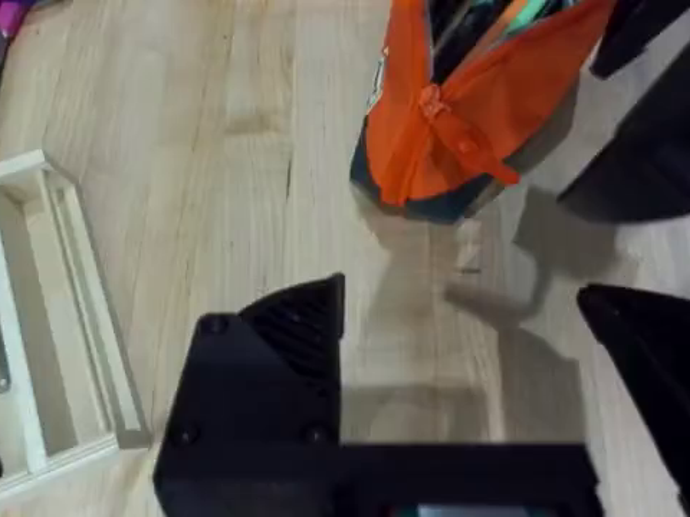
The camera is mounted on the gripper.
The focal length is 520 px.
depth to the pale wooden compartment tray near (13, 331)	27.6 centimeters
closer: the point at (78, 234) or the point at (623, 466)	the point at (623, 466)
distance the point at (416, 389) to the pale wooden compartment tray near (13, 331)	22.0 centimeters
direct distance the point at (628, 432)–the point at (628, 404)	1.6 centimeters
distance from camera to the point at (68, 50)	39.2 centimeters
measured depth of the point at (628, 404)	29.2 centimeters
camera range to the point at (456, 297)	31.7 centimeters
